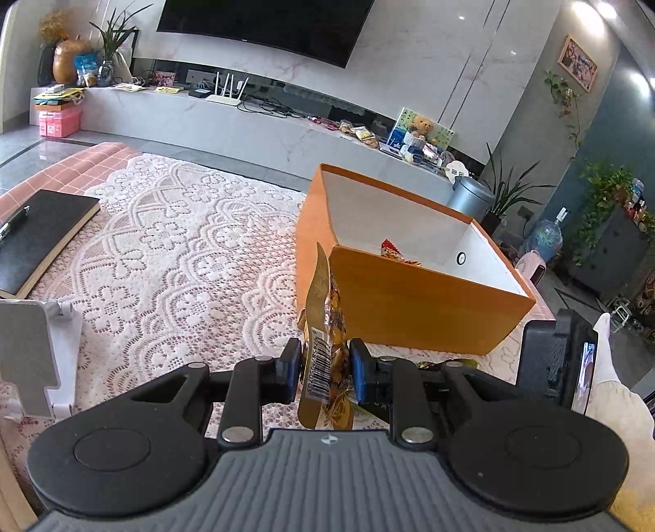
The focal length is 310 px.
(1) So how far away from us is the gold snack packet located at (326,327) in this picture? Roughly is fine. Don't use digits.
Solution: Fourteen centimetres
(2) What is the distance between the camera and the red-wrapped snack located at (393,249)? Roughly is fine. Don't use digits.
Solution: Forty-one centimetres
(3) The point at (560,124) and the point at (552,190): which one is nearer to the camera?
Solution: The point at (560,124)
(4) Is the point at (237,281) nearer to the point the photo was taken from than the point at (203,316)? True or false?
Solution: False
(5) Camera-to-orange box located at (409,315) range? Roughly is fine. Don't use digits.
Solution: Thirty-three centimetres
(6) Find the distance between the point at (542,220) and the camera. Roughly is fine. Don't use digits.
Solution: Two hundred centimetres
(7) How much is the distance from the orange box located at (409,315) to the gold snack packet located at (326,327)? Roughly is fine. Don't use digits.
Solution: Twenty-two centimetres
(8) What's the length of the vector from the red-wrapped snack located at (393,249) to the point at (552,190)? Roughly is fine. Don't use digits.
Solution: Two hundred thirty-two centimetres
